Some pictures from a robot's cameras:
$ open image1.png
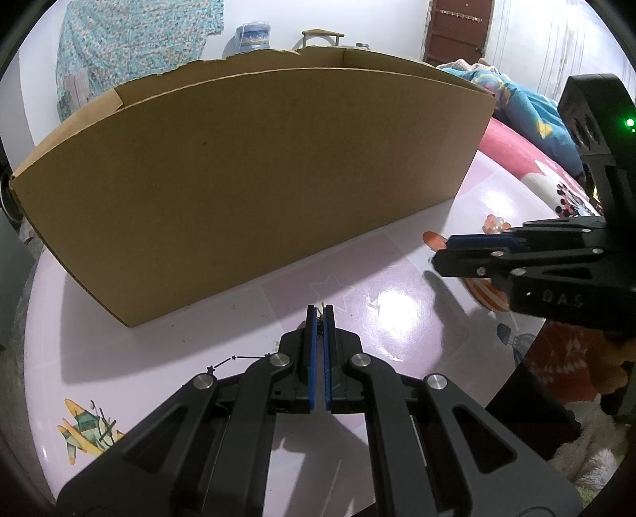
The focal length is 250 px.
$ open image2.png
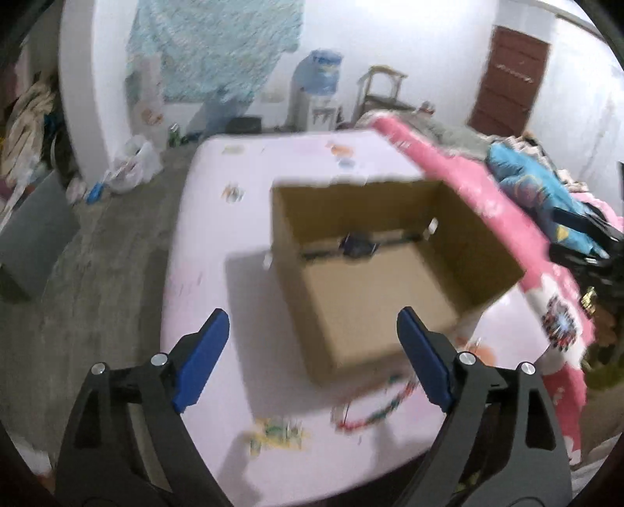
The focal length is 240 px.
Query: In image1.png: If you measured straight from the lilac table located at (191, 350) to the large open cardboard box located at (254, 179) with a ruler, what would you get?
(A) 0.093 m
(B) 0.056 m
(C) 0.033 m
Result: A
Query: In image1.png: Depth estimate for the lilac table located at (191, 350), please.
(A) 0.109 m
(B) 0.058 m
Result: A
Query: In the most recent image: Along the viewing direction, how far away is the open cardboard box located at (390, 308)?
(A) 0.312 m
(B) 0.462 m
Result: A
